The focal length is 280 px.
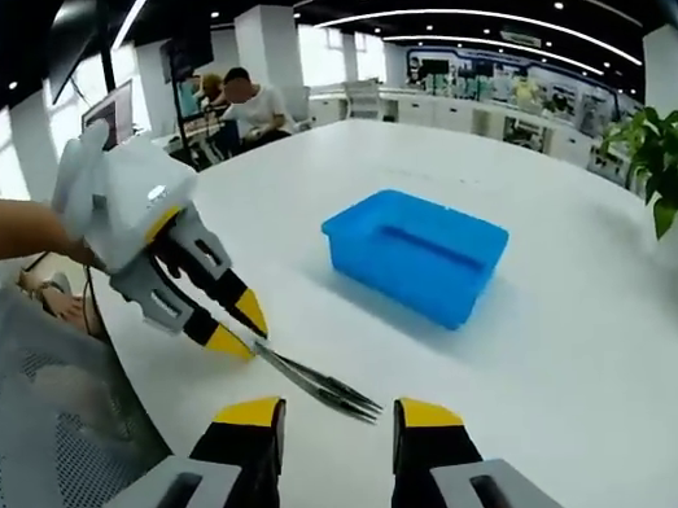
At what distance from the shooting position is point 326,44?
4.086 metres

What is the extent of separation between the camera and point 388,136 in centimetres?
82.3

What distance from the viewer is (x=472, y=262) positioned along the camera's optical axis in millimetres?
290

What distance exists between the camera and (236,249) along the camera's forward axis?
358 mm

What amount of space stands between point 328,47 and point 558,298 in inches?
221.28

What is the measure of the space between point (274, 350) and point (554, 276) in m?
0.332

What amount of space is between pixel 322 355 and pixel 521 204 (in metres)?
0.438

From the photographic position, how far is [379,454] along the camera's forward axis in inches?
5.77

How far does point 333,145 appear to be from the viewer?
2.502 feet

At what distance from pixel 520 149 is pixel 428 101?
1.753 meters

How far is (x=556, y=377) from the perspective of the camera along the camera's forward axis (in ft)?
0.538

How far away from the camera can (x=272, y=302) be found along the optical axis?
0.892 ft

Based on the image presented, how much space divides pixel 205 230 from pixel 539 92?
5159 millimetres

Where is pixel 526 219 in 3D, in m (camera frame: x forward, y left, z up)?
(0.372, -0.308, 0.060)

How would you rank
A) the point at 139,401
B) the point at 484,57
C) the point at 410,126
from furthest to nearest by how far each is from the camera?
the point at 484,57, the point at 410,126, the point at 139,401

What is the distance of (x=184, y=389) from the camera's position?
0.621 feet

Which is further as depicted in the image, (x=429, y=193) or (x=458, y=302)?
(x=429, y=193)

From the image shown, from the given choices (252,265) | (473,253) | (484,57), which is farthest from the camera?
(484,57)

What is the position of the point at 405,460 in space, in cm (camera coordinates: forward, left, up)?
(6.1, -1.9, -6.0)

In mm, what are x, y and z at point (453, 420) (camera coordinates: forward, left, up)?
(76, -40, -57)

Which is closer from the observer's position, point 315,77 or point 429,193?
point 429,193

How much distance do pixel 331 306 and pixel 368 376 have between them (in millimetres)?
84

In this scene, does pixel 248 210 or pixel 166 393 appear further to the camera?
pixel 248 210
